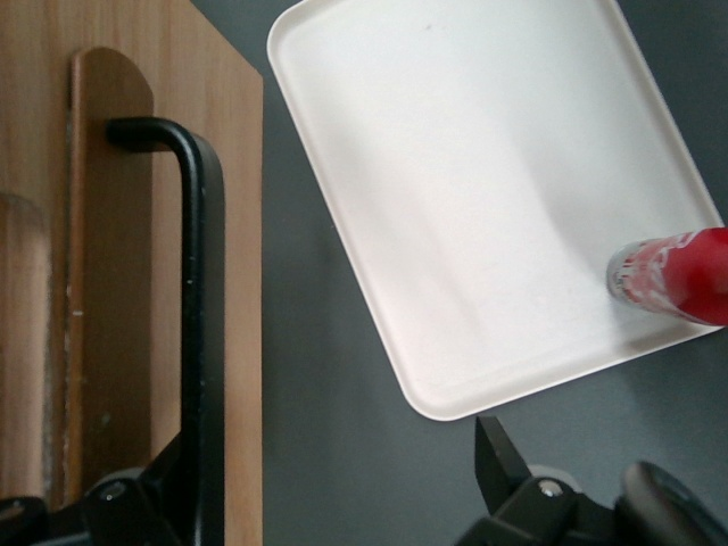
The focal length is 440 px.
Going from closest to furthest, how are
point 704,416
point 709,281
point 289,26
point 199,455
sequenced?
1. point 199,455
2. point 709,281
3. point 704,416
4. point 289,26

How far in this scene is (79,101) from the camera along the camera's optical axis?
0.409 ft

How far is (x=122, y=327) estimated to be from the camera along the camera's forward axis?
135 mm

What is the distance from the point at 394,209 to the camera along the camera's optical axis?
0.379m

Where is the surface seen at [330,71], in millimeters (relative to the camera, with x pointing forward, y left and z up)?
(389, 35, 181)

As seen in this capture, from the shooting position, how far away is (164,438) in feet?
0.495

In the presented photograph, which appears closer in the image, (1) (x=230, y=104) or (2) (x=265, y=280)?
(1) (x=230, y=104)

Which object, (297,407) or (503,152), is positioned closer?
(503,152)

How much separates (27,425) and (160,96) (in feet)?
0.385

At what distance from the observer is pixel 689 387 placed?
1.096 feet

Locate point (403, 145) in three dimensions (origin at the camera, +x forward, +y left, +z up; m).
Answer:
(0.377, -0.029, 0.110)

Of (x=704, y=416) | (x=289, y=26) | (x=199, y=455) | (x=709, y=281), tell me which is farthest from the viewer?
(x=289, y=26)

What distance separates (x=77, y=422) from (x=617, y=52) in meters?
0.411

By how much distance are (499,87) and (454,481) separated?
335 millimetres

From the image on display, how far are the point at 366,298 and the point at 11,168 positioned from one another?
0.294 m

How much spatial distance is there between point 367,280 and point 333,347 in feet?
0.226

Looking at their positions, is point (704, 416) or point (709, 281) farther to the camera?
point (704, 416)

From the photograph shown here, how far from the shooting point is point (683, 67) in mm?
330

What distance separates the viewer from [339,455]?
15.60 inches

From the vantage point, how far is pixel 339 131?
38.8cm

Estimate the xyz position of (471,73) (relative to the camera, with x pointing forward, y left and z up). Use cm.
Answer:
(36.3, -8.5, 16.7)

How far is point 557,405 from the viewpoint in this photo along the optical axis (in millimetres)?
355
